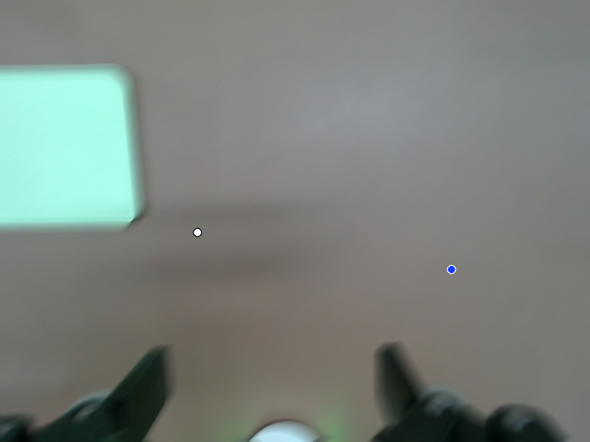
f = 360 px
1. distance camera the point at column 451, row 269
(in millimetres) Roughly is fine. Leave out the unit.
647
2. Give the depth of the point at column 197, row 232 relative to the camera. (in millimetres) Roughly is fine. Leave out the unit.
646
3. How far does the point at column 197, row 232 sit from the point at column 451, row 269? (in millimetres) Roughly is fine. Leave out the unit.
465
